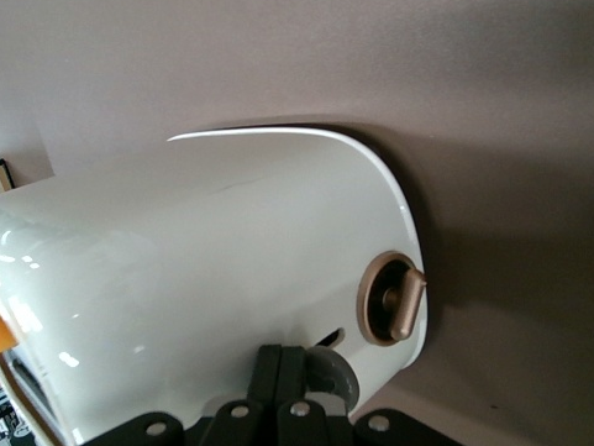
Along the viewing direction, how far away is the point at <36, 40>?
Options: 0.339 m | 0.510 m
0.510 m
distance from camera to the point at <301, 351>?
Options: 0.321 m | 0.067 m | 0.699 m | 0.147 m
0.147 m
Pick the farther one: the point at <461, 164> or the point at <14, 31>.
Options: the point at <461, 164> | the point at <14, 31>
the point at <14, 31>
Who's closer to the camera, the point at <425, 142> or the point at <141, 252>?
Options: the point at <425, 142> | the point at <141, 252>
the point at <141, 252>
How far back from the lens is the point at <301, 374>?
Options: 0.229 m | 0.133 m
0.133 m
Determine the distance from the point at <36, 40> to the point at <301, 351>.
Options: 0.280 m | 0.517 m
0.517 m
